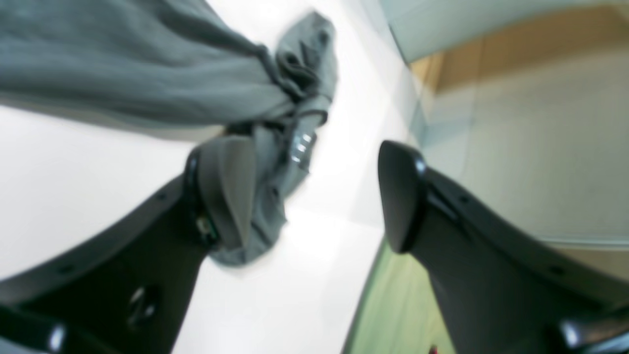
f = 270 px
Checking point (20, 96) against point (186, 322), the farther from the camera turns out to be point (186, 322).
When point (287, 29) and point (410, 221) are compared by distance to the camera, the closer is point (410, 221).
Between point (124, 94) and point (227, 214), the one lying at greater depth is point (124, 94).
